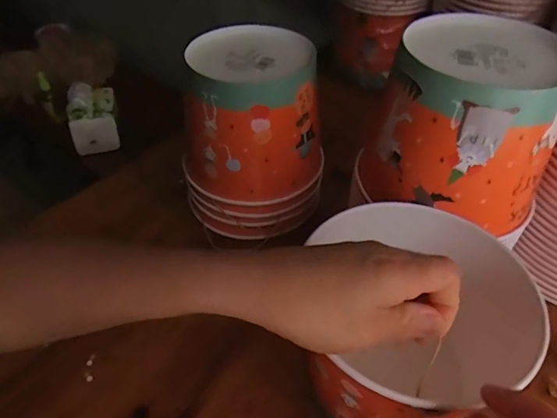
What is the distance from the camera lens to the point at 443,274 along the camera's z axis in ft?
0.805

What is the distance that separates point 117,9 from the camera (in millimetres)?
1041

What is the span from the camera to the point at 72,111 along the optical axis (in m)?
0.882

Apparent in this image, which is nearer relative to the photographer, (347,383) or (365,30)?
(347,383)

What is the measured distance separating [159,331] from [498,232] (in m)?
0.315

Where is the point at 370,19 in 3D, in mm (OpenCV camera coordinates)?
(143, -295, 682)

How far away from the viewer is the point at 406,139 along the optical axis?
34.5 centimetres

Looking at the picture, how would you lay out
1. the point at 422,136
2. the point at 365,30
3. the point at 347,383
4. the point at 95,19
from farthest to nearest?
the point at 95,19
the point at 365,30
the point at 422,136
the point at 347,383

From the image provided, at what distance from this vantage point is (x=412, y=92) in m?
0.329

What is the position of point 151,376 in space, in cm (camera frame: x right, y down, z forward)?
(-11.1, 14.6, 38.3)

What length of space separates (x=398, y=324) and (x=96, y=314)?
6.78 inches

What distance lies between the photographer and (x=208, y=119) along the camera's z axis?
0.420m

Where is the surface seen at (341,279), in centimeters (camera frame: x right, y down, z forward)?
(3.3, 3.7, 22.9)

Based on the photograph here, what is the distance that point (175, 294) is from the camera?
0.793ft

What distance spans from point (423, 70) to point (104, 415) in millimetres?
372

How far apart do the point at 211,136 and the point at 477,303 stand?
28.4 centimetres

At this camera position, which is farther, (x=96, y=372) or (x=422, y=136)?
(x=96, y=372)

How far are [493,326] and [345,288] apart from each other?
19.7cm

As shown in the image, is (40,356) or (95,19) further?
(95,19)

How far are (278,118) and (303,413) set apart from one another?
26.4 cm

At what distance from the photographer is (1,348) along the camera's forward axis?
0.879 ft

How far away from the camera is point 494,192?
1.116ft

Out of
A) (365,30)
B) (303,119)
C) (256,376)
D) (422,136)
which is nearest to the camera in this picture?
(422,136)
